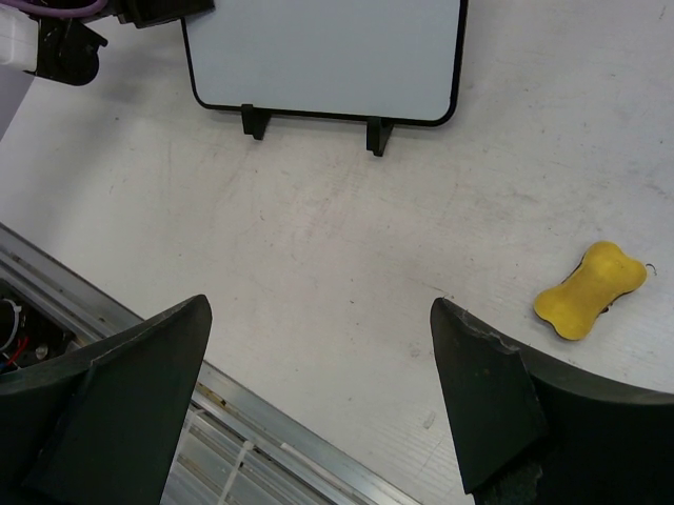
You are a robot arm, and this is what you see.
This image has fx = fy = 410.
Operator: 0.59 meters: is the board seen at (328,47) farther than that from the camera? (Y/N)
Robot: N
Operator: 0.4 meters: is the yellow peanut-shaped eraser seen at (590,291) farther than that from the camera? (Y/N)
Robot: N
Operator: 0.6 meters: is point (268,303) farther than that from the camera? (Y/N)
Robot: N
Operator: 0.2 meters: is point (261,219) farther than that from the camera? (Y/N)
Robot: Y
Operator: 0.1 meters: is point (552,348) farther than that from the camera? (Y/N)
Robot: Y
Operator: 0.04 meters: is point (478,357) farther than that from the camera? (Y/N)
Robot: Y
